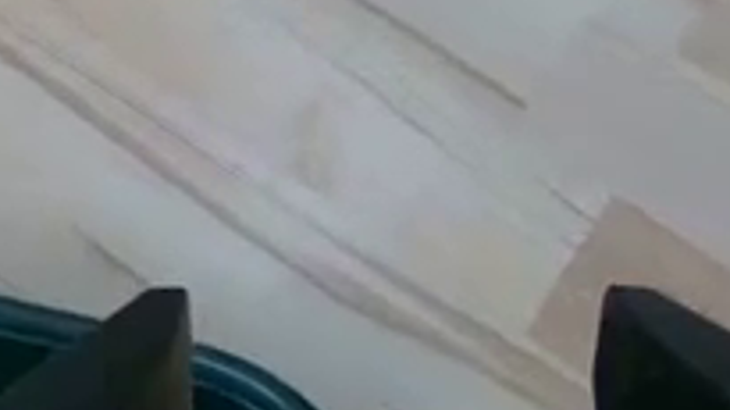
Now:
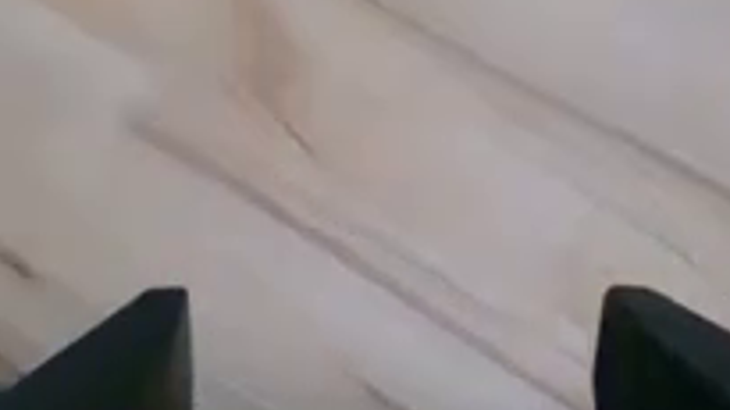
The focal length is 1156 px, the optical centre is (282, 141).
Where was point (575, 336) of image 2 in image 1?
[309, 201]
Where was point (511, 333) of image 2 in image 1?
[242, 193]
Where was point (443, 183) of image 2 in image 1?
[185, 39]
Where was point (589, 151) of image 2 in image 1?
[334, 16]
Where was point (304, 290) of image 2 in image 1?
[32, 140]
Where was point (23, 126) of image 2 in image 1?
out of view
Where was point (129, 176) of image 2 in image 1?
out of view
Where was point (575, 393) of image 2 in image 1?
[298, 255]
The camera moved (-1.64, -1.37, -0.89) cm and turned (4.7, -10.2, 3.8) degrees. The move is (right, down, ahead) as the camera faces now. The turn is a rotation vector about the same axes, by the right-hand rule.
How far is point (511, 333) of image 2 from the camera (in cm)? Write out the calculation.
Same point in image 1: (242, 193)
Lens distortion: small
With the camera's turn undone = (242, 193) rotated by (-4.7, 10.2, -3.8) degrees = (456, 285)
Disparity in x = 456 − 511 = -55 px
Pixels from centre = 456 − 282 = 174 px
Depth = (focal length × move right − pixels from centre × move ahead) / disparity = (1156 × (-1.64) − 174 × (-0.89)) / (-55) = (-1895.84 − (-154.86)) / (-55) = -1740.98 / (-55) = 31.7 cm
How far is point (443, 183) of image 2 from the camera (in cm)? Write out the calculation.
Same point in image 1: (185, 39)
Lens distortion: small
With the camera's turn undone = (185, 39) rotated by (-4.7, 10.2, -3.8) degrees = (388, 134)
Disparity in x = 388 − 443 = -55 px
Pixels from centre = 388 − 282 = 106 px
Depth = (focal length × move right − pixels from centre × move ahead) / disparity = (1156 × (-1.64) − 106 × (-0.89)) / (-55) = (-1895.84 − (-94.34)) / (-55) = -1801.5 / (-55) = 32.8 cm
